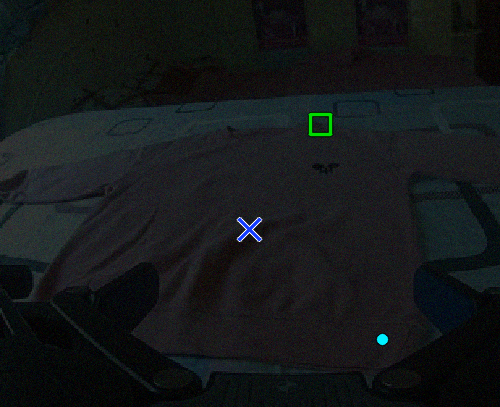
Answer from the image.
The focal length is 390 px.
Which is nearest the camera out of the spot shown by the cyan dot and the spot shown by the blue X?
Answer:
The spot shown by the cyan dot.
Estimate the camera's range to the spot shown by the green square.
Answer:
Approximately 76 cm.
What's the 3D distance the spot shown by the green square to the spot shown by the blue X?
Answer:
Approximately 36 cm.
